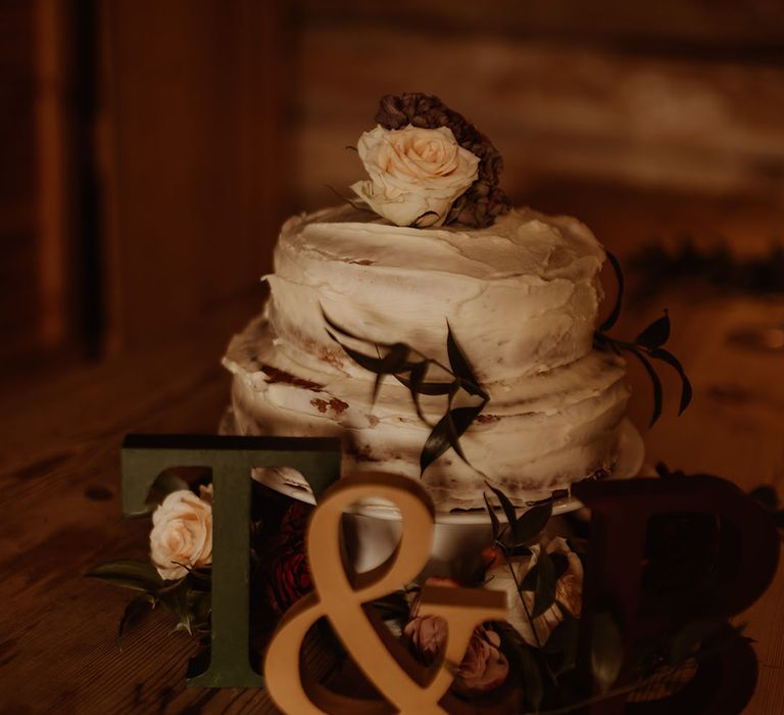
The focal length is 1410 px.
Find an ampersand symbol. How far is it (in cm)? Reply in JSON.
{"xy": [364, 620], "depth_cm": 76.9}
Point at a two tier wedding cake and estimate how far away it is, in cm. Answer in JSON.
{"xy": [441, 321], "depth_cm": 86.7}
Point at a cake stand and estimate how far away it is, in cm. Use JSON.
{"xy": [450, 525], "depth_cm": 88.7}
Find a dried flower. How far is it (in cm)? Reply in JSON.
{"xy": [469, 139], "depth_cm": 88.2}
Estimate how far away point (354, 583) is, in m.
0.771
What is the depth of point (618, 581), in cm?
77.5
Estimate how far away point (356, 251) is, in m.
0.887
